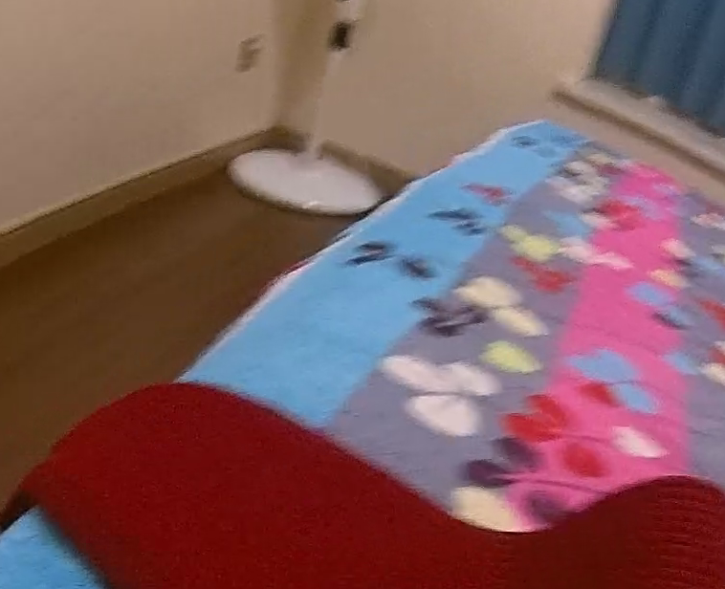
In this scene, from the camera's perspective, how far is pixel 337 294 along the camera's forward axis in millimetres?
466

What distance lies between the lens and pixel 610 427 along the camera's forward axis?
0.427m

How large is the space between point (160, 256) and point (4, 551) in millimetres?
1283

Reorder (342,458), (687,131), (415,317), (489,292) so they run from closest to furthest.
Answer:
(342,458) < (415,317) < (489,292) < (687,131)

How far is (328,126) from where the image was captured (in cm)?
203.8

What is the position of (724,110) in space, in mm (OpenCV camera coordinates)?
(1265, -695, 2214)

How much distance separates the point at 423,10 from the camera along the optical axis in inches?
72.11

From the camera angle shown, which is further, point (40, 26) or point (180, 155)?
point (180, 155)

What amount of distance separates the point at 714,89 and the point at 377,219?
6.935ft

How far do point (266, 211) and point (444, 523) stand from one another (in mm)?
1575

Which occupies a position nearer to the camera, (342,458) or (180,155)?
(342,458)

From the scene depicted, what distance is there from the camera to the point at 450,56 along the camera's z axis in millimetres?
1870

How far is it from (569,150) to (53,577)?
1.103 metres

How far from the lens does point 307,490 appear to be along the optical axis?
270mm

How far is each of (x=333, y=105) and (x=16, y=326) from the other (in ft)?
3.826

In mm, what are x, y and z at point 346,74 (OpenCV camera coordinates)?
(-32, -625, 1943)

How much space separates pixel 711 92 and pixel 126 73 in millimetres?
1900

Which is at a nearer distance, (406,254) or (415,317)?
(415,317)

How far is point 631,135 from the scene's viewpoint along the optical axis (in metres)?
1.832

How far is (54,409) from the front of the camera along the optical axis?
0.988m

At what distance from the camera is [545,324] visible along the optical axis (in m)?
0.522

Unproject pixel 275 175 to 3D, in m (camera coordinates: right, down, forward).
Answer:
(-0.228, -0.328, 1.916)

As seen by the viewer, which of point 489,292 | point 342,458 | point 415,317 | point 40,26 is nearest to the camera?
point 342,458
